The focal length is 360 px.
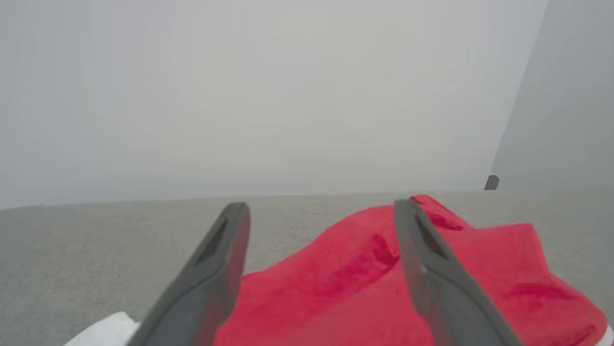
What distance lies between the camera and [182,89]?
0.56 m

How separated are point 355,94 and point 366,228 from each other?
0.34 metres

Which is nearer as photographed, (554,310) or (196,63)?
(554,310)

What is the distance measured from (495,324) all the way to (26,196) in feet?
2.35

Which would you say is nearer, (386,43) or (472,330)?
(472,330)

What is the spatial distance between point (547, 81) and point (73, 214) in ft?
2.73

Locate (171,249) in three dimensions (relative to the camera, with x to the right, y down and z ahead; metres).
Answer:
(-0.135, 0.076, 0.371)

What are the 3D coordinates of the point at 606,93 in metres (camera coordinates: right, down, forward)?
(0.653, -0.172, 0.725)

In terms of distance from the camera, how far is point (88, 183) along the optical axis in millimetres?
605

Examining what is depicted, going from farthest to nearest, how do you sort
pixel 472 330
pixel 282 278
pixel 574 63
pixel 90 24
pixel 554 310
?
pixel 574 63 → pixel 90 24 → pixel 282 278 → pixel 554 310 → pixel 472 330

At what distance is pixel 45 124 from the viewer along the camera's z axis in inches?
21.36

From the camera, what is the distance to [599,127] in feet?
2.48

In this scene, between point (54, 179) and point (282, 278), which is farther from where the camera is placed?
point (54, 179)

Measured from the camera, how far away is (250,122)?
611 mm

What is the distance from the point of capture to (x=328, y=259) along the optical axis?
13.32 inches

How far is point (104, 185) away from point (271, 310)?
1.470 ft

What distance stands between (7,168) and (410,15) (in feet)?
2.21

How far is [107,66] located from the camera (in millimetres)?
518

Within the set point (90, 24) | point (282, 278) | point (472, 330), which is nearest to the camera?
point (472, 330)

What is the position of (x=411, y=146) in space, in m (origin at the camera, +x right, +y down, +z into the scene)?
(0.207, -0.052, 0.704)

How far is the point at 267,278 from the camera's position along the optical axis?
0.33 metres

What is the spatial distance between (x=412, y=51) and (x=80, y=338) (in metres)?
0.58

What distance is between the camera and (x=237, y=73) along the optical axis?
563 millimetres
